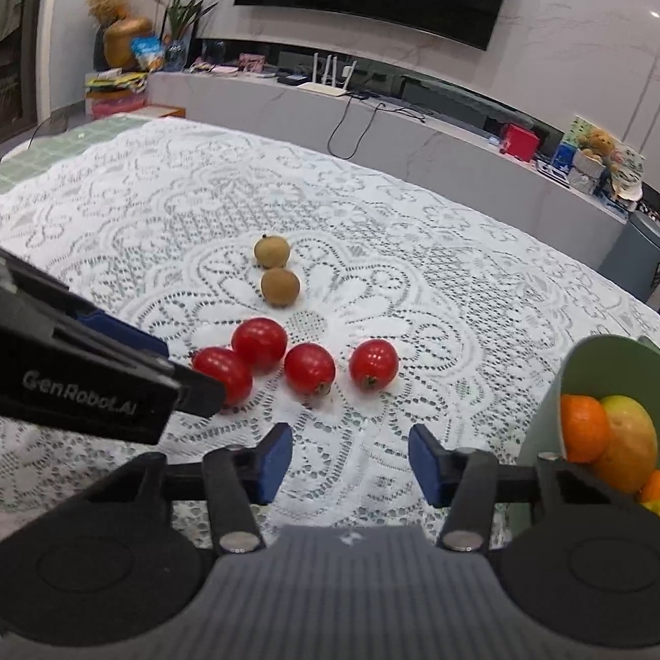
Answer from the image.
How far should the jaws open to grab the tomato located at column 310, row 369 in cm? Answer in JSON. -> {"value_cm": 2.9}
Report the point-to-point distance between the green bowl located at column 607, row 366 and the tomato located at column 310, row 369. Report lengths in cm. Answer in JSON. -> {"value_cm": 18.5}
